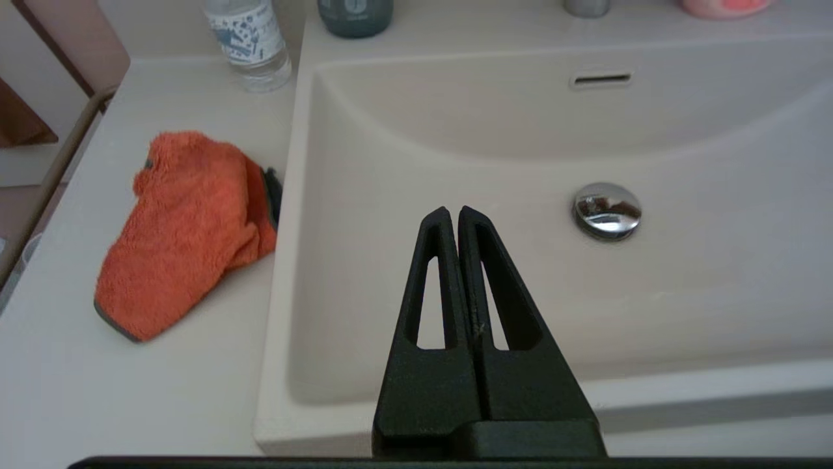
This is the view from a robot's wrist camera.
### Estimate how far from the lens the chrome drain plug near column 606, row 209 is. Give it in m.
~0.439 m

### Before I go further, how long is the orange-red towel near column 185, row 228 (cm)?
~16.1 cm

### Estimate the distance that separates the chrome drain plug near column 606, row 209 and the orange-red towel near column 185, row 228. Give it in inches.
~15.3 in

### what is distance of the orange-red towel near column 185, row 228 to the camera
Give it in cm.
~31.0 cm

